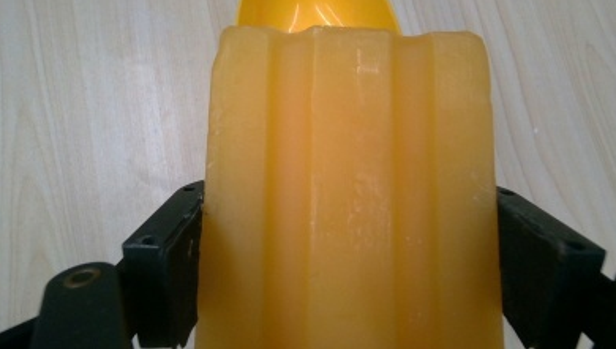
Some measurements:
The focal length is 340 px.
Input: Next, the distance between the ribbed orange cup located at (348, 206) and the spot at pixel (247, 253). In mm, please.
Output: 25 mm.
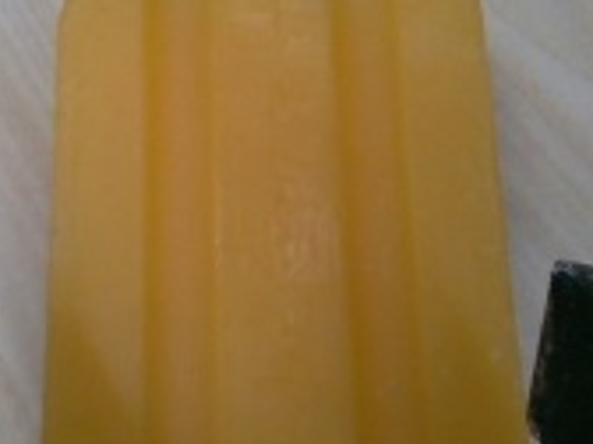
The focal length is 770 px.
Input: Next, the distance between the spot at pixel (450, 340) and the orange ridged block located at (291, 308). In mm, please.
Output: 24 mm.
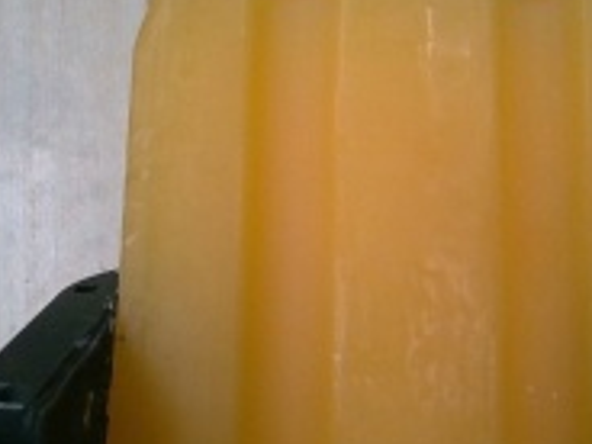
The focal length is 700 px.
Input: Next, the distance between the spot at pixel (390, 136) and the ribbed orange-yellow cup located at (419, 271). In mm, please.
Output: 16 mm.
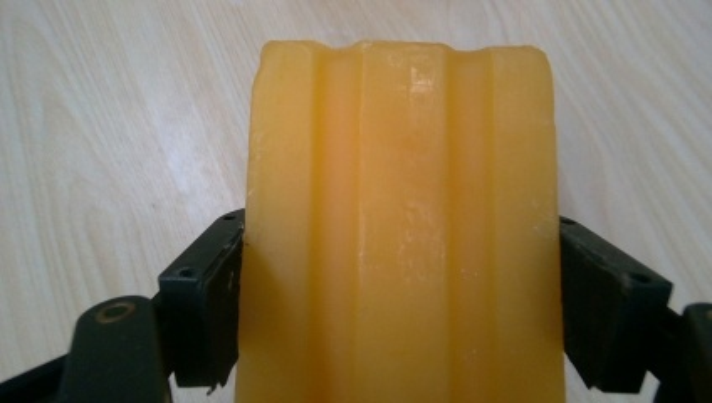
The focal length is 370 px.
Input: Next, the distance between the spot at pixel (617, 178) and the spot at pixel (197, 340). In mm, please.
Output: 166 mm.
